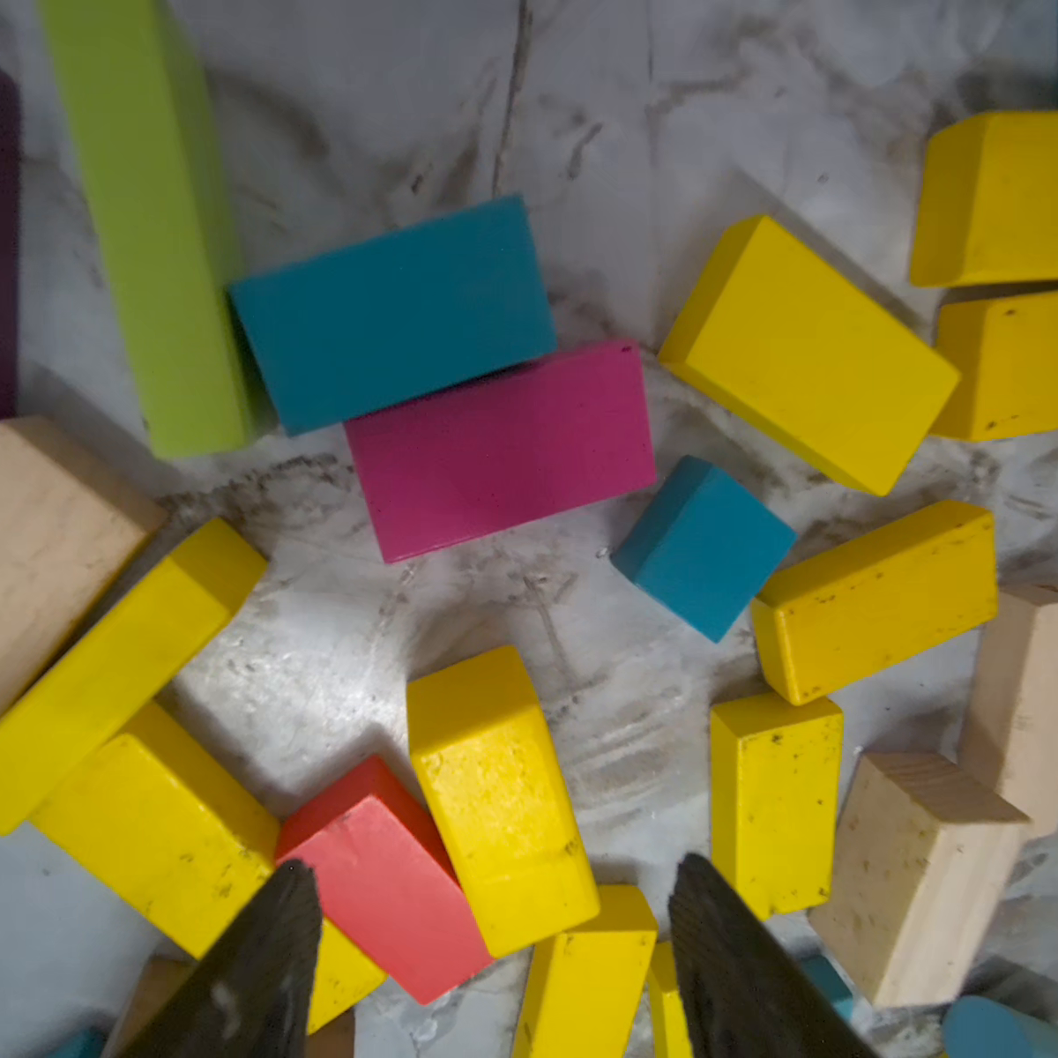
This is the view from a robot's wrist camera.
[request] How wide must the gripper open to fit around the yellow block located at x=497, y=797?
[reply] 2.8 cm
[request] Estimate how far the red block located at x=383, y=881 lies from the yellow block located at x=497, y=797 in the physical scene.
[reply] 4.1 cm
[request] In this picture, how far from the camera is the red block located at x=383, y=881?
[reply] 14.3 cm
